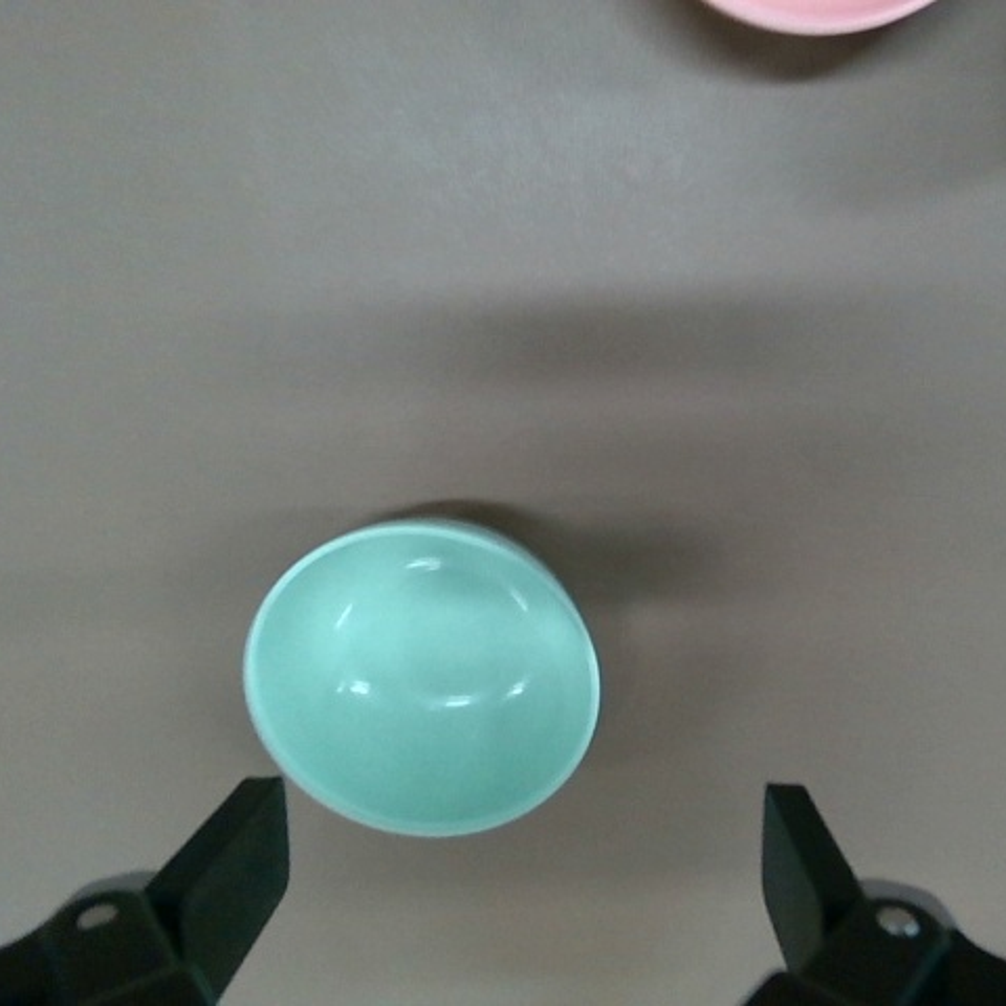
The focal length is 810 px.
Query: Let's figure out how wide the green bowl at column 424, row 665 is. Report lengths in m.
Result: 0.134 m.
